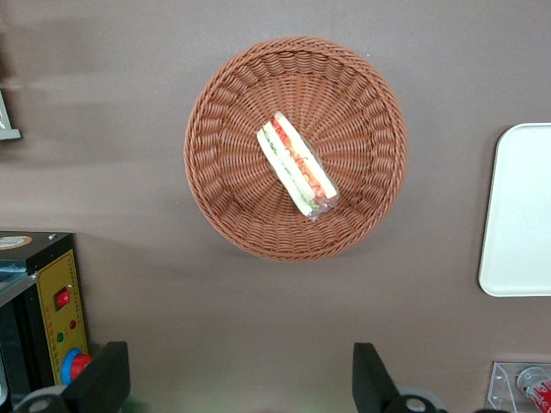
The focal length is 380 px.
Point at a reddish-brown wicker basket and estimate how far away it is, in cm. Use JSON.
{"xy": [336, 98], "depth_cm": 51.6}
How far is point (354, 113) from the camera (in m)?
0.521
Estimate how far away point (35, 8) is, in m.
0.509
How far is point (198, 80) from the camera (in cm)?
52.9
